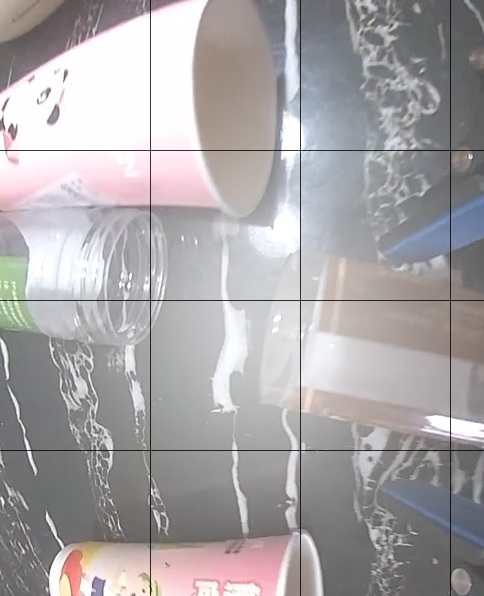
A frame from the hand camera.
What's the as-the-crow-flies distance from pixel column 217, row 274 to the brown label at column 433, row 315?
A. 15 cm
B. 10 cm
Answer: B
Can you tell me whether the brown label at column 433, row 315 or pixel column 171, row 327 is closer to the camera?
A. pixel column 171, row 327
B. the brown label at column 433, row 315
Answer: B
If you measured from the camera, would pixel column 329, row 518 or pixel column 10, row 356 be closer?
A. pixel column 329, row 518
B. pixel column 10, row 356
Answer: A
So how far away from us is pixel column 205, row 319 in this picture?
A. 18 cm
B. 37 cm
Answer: A
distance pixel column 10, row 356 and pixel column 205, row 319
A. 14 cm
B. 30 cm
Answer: A
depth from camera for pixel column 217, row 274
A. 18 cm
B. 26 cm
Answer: A
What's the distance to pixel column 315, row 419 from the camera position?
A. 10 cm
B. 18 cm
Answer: B
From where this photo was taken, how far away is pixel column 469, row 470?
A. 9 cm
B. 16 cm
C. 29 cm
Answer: B
